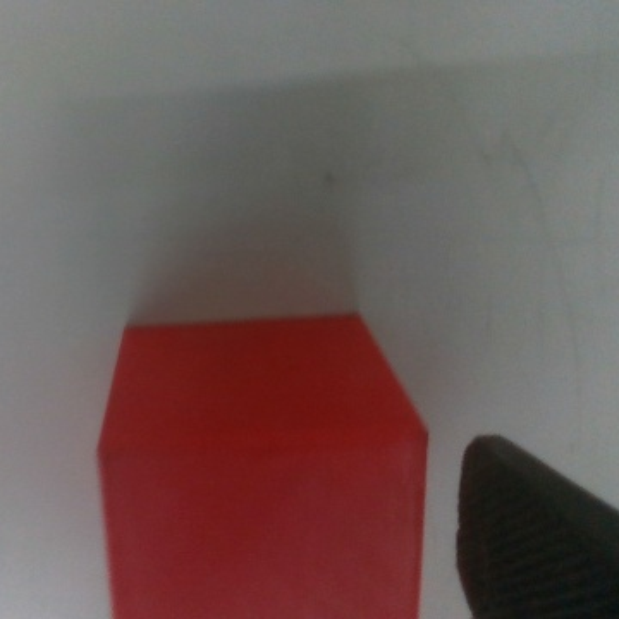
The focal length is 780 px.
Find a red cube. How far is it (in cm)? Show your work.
Position in the image: (265, 439)
Edges: (102, 467), (423, 467)
Span in pixels = 423 − 102 = 321 px
Real span ≈ 5.0 cm
Depth = focal length × real span ÷ span in pixels = 780 × 5.0 ÷ 321 = 12.1 cm
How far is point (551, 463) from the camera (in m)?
0.17
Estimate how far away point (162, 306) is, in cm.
16.5
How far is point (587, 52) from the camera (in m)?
0.15
